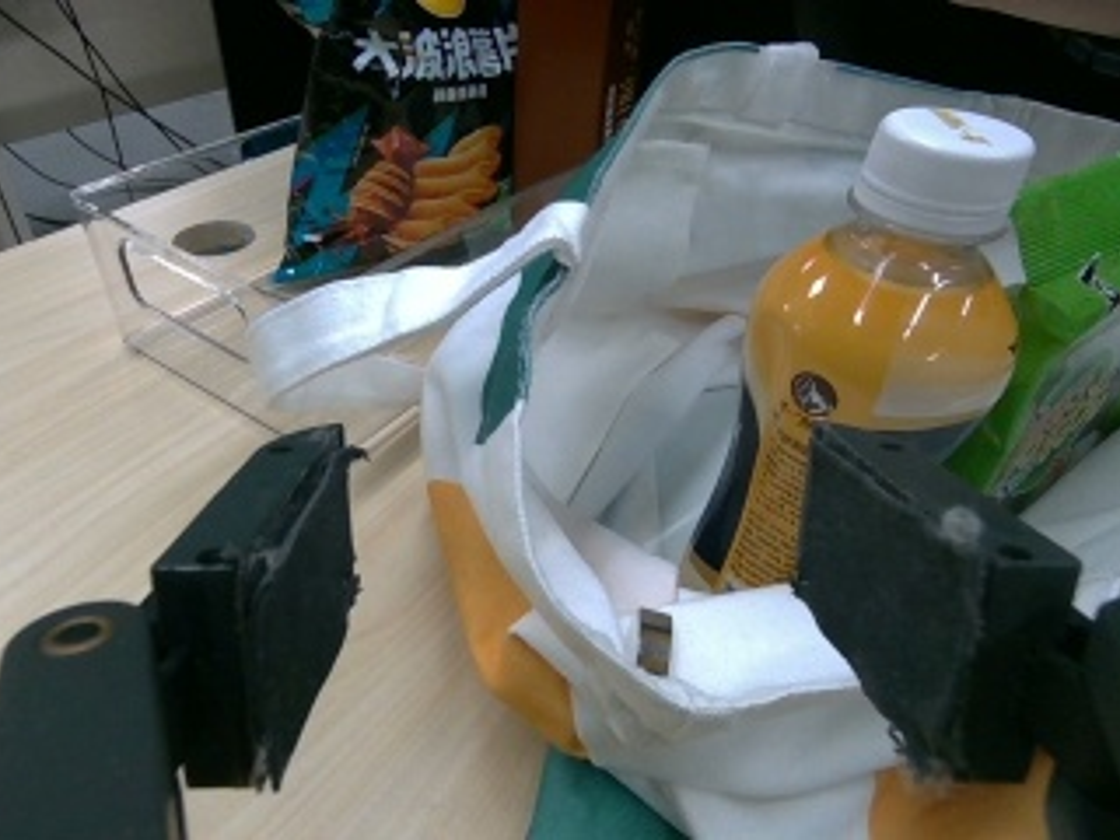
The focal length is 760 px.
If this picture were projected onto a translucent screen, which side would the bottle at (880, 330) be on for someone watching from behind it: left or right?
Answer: left
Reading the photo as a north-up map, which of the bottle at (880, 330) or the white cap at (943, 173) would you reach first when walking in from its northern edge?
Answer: the white cap
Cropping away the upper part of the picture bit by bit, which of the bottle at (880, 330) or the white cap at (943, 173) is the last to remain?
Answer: the bottle
